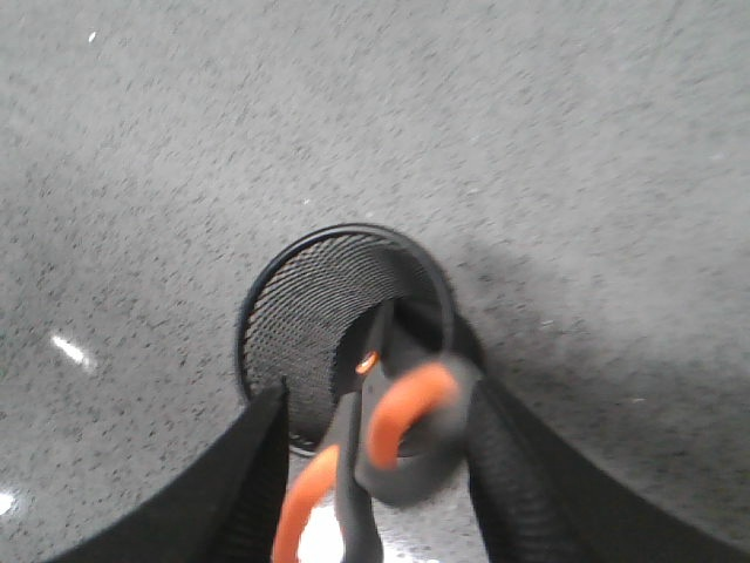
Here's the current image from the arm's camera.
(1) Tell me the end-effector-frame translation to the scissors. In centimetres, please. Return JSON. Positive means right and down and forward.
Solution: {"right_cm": 0.3, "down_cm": 2.9, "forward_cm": 3.1}
